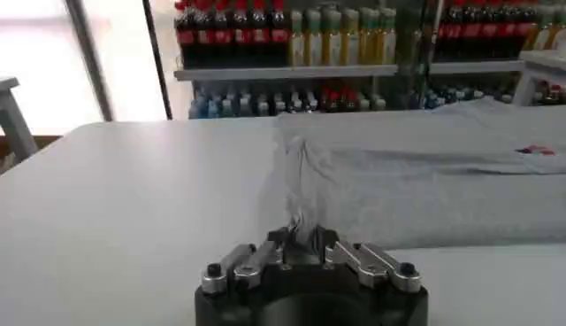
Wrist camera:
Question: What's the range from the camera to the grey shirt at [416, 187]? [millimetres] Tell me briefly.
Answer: The grey shirt at [416, 187] sits 290 millimetres from the camera.

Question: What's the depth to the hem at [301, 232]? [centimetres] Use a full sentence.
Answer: The hem at [301, 232] appears at a camera distance of 21.7 centimetres.

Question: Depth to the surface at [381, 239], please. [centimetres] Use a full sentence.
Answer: In camera coordinates, the surface at [381, 239] has a depth of 22.0 centimetres.

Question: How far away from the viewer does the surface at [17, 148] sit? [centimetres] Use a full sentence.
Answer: Seen from the camera, the surface at [17, 148] lies at a depth of 84.9 centimetres.

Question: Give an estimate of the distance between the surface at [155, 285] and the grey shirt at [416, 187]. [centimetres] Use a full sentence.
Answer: The grey shirt at [416, 187] lies at a distance from the surface at [155, 285] of about 24.5 centimetres.

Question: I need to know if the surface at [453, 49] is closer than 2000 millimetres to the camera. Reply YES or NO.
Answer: YES.

